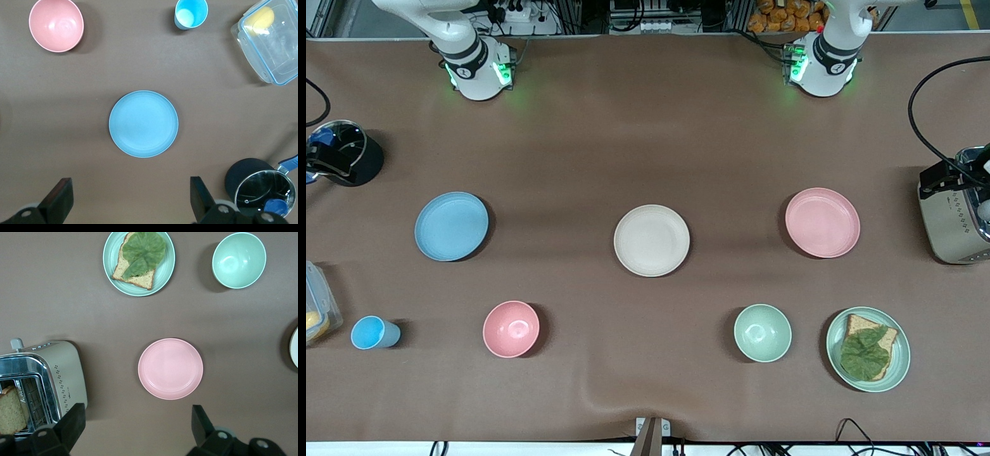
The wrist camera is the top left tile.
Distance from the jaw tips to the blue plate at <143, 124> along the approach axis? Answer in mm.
431 mm

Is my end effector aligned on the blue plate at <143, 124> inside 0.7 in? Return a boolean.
False

